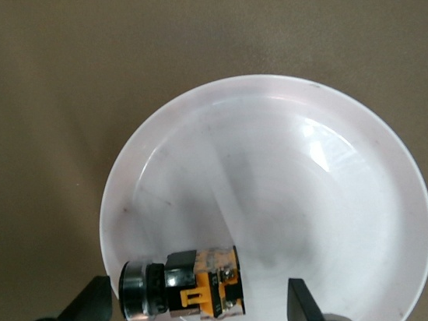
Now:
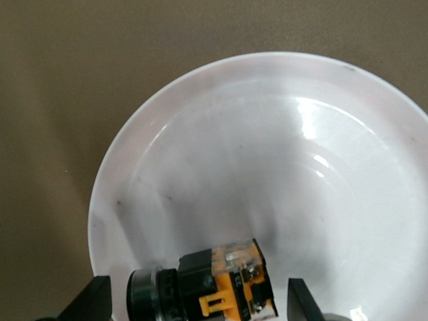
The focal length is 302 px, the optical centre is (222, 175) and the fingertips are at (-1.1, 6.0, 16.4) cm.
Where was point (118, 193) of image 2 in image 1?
[124, 202]
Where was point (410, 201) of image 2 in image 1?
[379, 196]
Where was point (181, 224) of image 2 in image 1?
[179, 226]
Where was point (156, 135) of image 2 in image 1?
[155, 149]
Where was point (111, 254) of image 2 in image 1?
[118, 252]
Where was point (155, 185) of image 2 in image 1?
[155, 193]
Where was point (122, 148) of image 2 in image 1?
[126, 162]
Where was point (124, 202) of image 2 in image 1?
[130, 209]
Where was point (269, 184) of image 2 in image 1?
[255, 187]
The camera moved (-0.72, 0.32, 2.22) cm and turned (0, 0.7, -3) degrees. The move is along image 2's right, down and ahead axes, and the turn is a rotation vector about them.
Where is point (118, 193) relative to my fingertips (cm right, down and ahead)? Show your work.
Same point in image 1: (124, 202)
Lens distortion: small
Corrected for the turn = (124, 202) rotated by (0, -0.7, 3) degrees = (119, 197)
Shift in y = 197 − 193 = 4 px, too small to triangulate
Estimated depth ≈ 15.8 cm
Right of the camera = (x − centre x) × depth / focal length = (118 − 222) × 15.8 / 302 = -5.4 cm
Down from the camera = (y − centre y) × depth / focal length = (193 − 175) × 15.8 / 302 = 0.9 cm
From the fingertips = (right, down, depth) − fingertips = (-5.4, 0.9, 15.8) − (-1.1, 6.0, 16.4) = (-4.3, -5.1, -0.6) cm
If I closed now, would that point be between the fingertips? no
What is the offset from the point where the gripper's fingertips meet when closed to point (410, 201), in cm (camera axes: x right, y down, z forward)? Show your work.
Same point in image 1: (379, 196)
Lens distortion: small
Corrected for the turn = (379, 196) rotated by (0, -0.7, 3) degrees = (373, 204)
Shift in x = 373 − 410 = -37 px
Pixels from centre = 373 − 222 = 151 px
Depth = (focal length × move right − pixels from centre × move ahead) / shift = (302 × (-0.72) − 151 × 2.22) / (-37) = (-217.44 − 335.22) / (-37) = -552.66 / (-37) = 14.9 cm
Right of the camera = (x − centre x) × depth / focal length = (410 − 222) × 14.9 / 302 = 9.3 cm
Down from the camera = (y − centre y) × depth / focal length = (201 − 175) × 14.9 / 302 = 1.3 cm
From the fingertips = (right, down, depth) − fingertips = (9.3, 1.3, 14.9) − (-1.1, 6.0, 16.4) = (10.4, -4.7, -1.5) cm
If I closed now, would that point be between the fingertips? no
